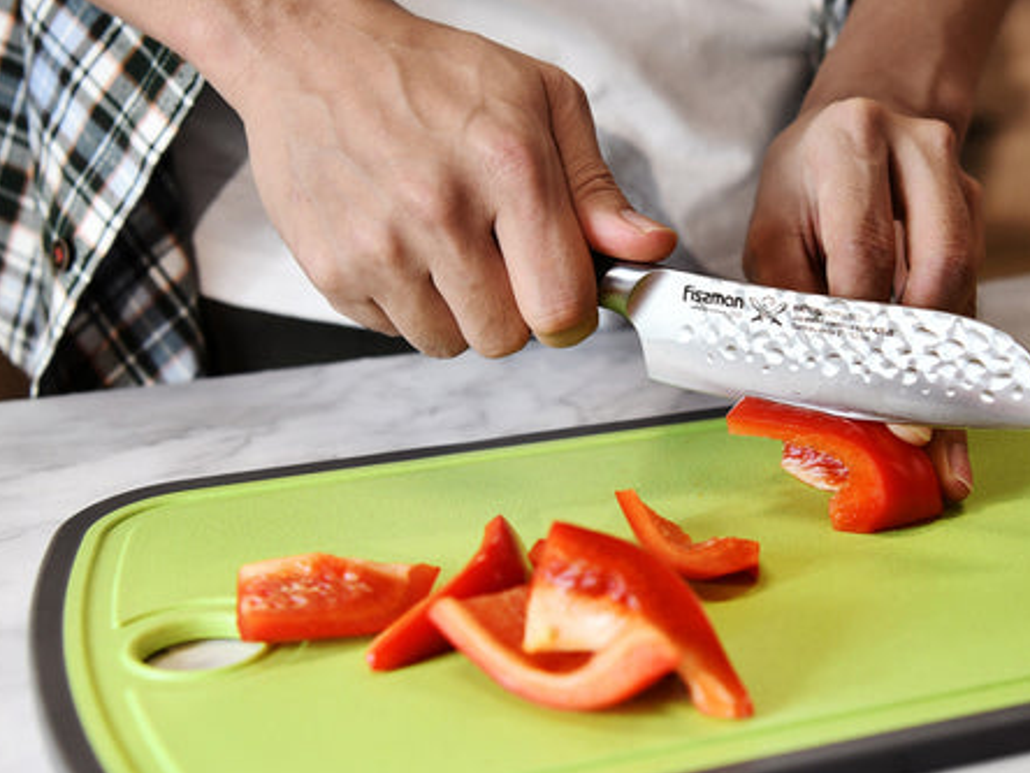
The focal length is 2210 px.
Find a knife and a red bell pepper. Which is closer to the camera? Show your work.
Knife: at (829, 354), depth ≈ 67.3 cm
Red bell pepper: at (553, 669), depth ≈ 58.9 cm
Depths: 58.9 < 67.3
Closer: red bell pepper
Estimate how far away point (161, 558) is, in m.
0.661
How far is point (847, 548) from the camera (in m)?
0.654
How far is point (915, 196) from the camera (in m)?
0.717
